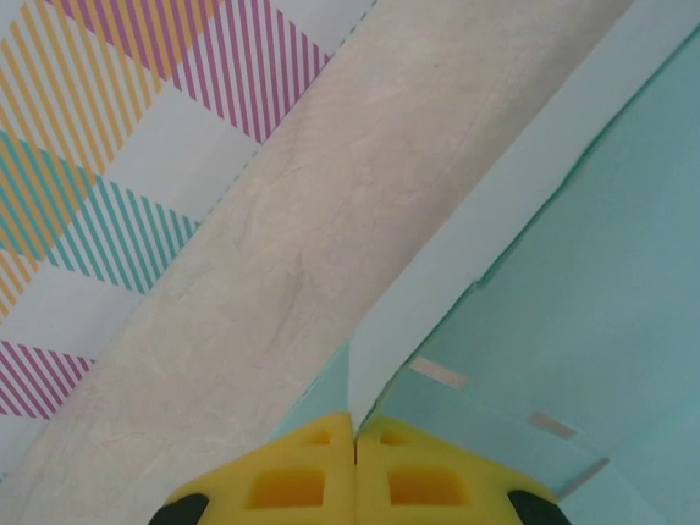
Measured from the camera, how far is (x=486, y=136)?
23.9 cm

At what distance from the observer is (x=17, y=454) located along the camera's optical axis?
48.6 cm

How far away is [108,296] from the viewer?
41.8cm

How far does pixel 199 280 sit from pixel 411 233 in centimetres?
18.9

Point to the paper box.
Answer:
(604, 272)

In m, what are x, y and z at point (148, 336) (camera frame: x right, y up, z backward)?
(-0.162, -0.060, -0.386)

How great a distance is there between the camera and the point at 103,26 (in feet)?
0.980

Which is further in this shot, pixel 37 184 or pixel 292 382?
pixel 37 184

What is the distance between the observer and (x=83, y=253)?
38.5 centimetres

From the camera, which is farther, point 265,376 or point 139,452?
point 139,452

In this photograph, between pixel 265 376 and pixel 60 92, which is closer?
pixel 265 376

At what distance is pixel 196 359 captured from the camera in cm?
33.4

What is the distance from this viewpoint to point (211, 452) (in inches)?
11.43

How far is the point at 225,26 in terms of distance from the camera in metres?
0.328

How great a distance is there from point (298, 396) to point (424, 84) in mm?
192

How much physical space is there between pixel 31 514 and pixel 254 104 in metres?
0.399

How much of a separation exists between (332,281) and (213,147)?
0.175 meters

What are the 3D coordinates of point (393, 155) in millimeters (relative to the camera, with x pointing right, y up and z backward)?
(25, 62, -276)
